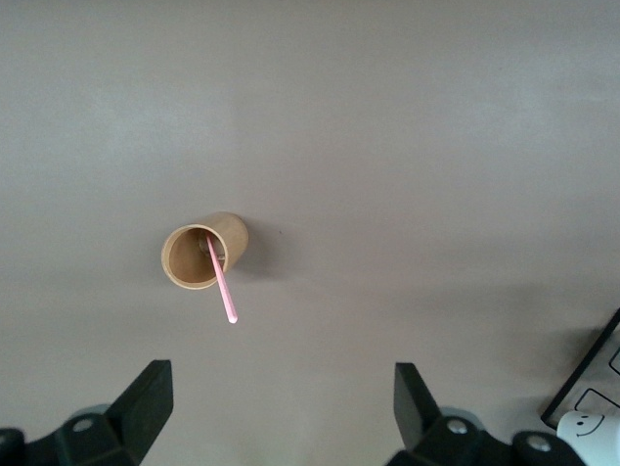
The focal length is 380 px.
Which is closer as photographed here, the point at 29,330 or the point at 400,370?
the point at 400,370

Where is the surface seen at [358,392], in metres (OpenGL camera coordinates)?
(0.079, -0.259, -0.612)

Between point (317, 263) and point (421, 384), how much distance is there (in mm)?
450

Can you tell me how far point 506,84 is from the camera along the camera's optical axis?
1.704ft

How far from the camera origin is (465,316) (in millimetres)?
583

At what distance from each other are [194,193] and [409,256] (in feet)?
1.098

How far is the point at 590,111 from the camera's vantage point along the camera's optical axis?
52.2 centimetres

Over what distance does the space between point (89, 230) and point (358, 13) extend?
50.4 centimetres

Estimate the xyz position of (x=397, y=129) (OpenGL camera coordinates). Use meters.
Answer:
(0.124, 0.146, -0.536)

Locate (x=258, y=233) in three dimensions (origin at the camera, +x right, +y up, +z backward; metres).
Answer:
(-0.077, -0.001, -0.570)

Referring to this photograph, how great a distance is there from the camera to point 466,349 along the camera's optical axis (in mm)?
592

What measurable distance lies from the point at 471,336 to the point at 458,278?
0.322ft

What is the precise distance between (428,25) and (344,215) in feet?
0.929

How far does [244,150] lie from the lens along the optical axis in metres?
0.548

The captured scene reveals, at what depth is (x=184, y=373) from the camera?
0.616 metres

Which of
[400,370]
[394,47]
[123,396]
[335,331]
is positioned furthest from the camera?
[335,331]

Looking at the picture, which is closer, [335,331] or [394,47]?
[394,47]

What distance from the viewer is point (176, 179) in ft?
1.834

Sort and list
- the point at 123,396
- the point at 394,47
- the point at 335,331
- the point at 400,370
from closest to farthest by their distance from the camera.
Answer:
the point at 123,396 → the point at 400,370 → the point at 394,47 → the point at 335,331

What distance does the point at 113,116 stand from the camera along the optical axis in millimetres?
545

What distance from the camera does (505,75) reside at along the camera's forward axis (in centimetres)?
51.7

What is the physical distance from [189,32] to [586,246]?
65.1cm
